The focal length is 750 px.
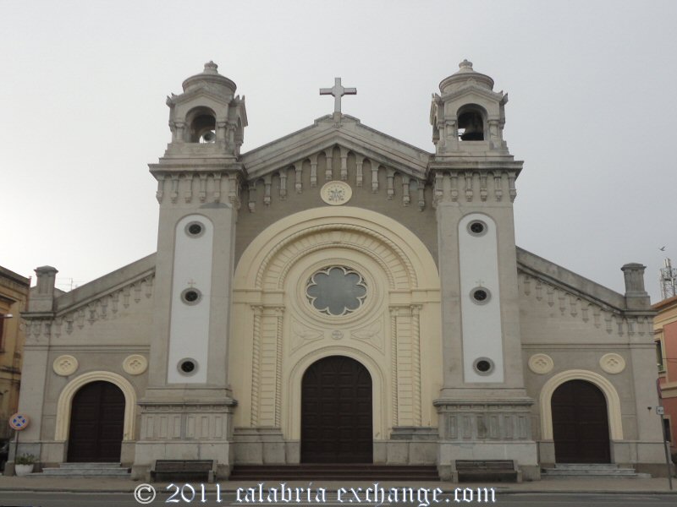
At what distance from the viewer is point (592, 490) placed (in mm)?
19416

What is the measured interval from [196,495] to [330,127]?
12902 millimetres

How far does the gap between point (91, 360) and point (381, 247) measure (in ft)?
33.6

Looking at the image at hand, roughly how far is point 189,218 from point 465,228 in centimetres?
887

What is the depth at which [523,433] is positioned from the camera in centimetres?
2194

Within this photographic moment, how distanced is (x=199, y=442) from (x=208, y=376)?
1.95m

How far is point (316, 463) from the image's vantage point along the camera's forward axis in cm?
2325

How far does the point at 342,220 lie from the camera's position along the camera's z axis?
82.8ft

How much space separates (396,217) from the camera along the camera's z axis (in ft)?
82.7

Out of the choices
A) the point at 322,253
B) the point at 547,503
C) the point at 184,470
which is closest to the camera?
the point at 547,503

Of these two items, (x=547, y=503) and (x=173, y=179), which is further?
(x=173, y=179)

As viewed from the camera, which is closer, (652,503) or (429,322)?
(652,503)

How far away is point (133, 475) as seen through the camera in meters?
21.7

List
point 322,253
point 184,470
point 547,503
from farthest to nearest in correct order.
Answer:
point 322,253, point 184,470, point 547,503

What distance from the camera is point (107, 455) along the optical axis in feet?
79.2

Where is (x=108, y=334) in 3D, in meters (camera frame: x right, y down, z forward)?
(-7.60, 2.67, 24.89)

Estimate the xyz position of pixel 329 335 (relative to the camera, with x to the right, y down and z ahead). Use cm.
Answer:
(-29, 267, 2455)

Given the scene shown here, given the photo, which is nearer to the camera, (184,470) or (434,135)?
(184,470)

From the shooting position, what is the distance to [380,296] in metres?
24.9

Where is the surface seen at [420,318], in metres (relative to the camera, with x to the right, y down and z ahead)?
(2.65, 2.12, 24.35)

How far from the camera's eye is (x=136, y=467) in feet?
71.5

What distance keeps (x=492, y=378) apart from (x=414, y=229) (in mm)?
5599

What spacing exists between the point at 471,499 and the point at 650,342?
32.9 ft
